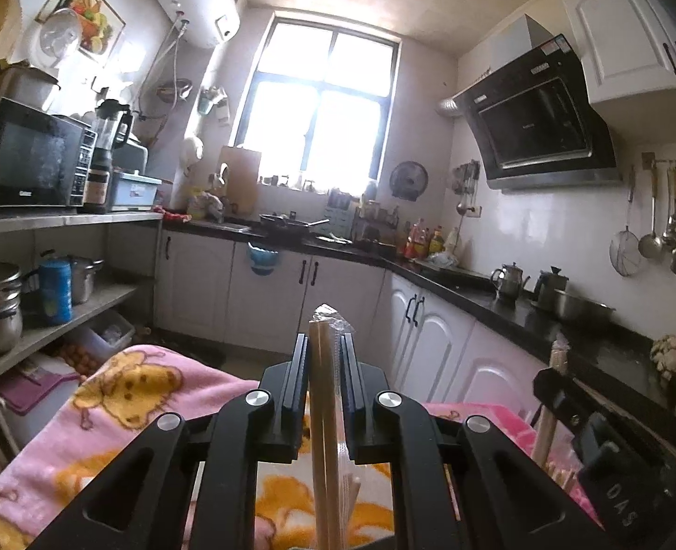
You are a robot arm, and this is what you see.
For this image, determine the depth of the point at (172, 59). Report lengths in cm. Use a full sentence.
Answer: Measured from the camera, the point at (172, 59) is 114.2 cm away.
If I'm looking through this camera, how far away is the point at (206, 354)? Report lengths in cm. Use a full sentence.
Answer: The point at (206, 354) has a depth from the camera of 144.3 cm.
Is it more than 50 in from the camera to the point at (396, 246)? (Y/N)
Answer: Y.
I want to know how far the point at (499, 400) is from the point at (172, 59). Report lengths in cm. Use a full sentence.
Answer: The estimated distance from the point at (172, 59) to the point at (499, 400) is 220.1 cm.
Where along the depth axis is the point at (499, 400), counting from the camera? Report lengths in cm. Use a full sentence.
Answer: In camera coordinates, the point at (499, 400) has a depth of 59.7 cm.
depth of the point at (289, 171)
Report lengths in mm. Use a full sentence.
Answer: Seen from the camera, the point at (289, 171) lies at a depth of 2009 mm.
